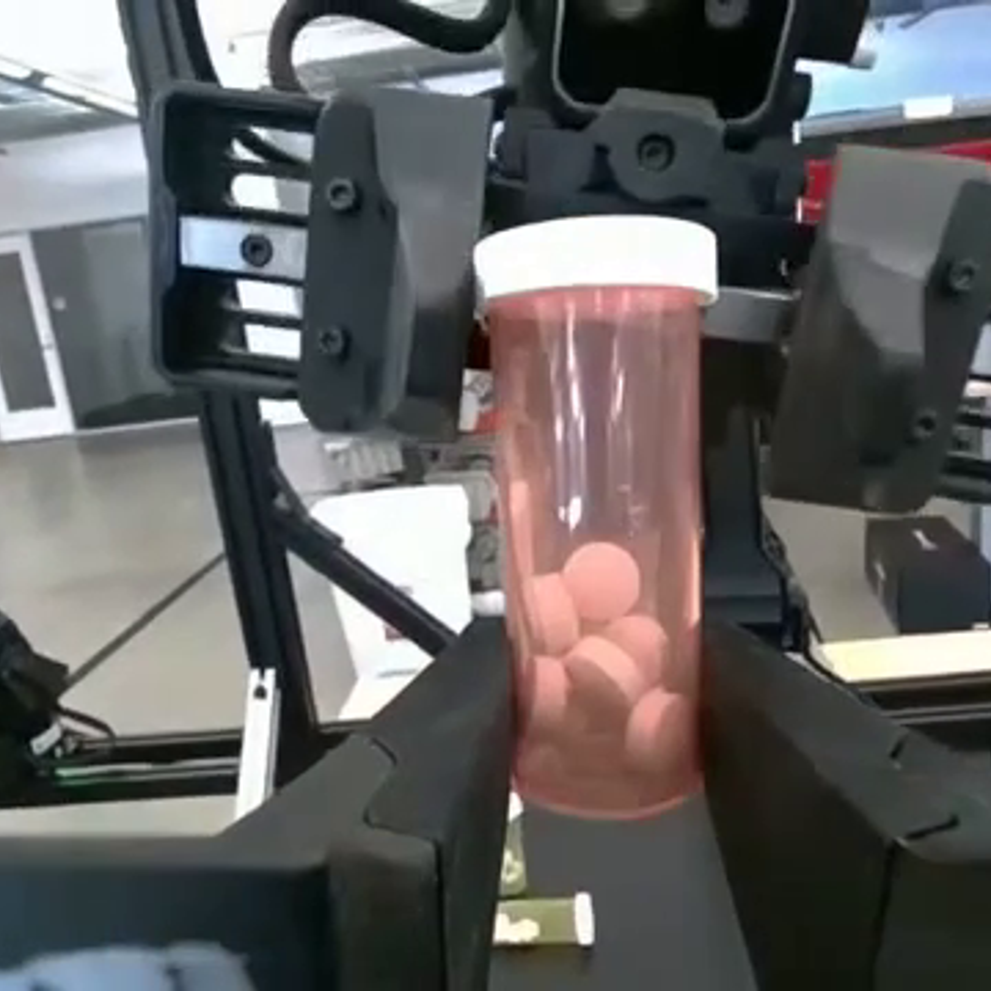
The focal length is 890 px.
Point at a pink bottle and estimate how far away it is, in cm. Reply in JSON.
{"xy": [595, 284], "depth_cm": 9.4}
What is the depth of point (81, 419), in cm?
502.3
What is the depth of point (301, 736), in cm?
70.0
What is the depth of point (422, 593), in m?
2.479
